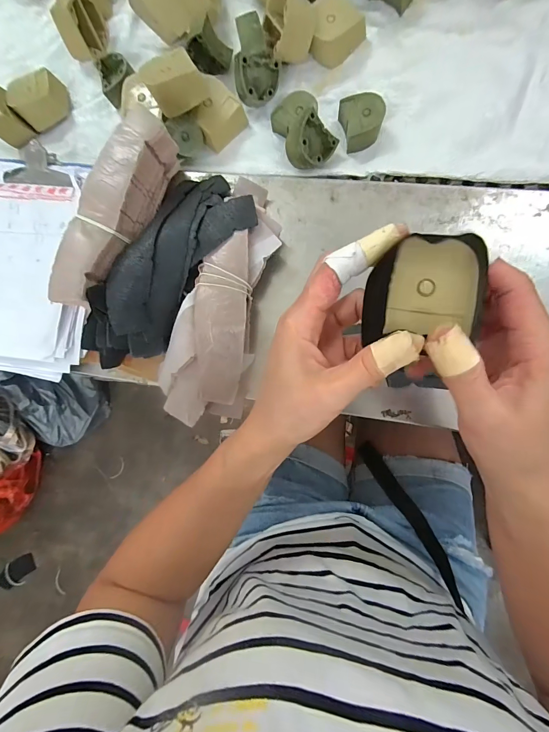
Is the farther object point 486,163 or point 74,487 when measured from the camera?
point 74,487

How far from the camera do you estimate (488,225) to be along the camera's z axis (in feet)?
1.03

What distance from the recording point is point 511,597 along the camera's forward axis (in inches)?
9.54

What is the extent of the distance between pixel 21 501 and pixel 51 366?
3.450 ft

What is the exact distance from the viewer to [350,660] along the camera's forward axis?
0.18 metres

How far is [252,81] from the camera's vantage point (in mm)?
360

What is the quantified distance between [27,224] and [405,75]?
0.43 meters

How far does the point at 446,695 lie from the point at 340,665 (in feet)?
0.18

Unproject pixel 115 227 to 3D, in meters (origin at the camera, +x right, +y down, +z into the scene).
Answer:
(-0.141, -0.123, 0.292)

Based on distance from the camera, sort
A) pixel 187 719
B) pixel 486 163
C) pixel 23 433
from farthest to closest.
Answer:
pixel 23 433, pixel 486 163, pixel 187 719

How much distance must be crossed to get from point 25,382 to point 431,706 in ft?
3.88

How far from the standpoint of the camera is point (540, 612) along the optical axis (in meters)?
0.22

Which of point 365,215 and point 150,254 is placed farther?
point 365,215

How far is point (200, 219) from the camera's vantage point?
12.00 inches

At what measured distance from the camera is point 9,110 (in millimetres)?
376

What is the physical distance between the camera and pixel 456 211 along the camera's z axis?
12.54 inches

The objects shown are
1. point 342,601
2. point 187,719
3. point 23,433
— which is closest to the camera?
point 187,719

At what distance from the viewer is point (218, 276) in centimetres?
30.4

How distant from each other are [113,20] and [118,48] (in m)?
0.04

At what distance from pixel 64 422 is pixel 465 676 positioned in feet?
3.76

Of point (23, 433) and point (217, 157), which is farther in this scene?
point (23, 433)

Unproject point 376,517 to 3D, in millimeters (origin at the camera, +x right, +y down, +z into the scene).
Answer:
(125, 186, 403)

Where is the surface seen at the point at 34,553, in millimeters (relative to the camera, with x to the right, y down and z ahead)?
(-820, 640, 1121)
